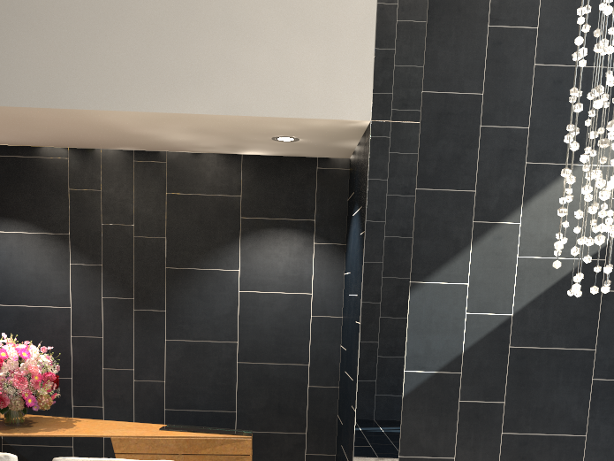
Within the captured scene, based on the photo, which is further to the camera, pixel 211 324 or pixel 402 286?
pixel 211 324

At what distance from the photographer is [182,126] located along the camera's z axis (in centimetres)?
525

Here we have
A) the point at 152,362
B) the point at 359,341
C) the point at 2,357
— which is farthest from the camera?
the point at 152,362

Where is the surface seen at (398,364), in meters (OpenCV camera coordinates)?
(0.59, 0.83, 4.83)

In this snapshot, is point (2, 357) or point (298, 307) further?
point (298, 307)

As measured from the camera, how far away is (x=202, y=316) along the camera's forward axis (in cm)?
608

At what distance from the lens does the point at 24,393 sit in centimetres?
523

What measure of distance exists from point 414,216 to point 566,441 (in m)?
1.75

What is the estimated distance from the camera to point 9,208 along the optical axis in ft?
20.0

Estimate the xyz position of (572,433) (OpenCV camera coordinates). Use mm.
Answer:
(1729, 1283, 4844)

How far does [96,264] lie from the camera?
6.08 meters

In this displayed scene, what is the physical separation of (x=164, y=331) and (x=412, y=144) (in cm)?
245

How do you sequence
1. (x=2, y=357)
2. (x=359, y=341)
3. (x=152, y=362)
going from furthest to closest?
1. (x=152, y=362)
2. (x=2, y=357)
3. (x=359, y=341)

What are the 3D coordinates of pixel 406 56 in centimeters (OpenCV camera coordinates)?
(59, -99, 498)

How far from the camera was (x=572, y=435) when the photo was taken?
4841 millimetres

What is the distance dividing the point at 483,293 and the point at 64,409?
341 centimetres

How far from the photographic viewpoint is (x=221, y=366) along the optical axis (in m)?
6.06

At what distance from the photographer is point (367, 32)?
498cm

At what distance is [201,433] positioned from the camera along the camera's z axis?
17.5 ft

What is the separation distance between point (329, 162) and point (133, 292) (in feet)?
5.98

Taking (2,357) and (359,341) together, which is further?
(2,357)

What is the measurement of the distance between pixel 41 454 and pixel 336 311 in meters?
2.67

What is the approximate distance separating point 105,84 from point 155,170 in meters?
1.33
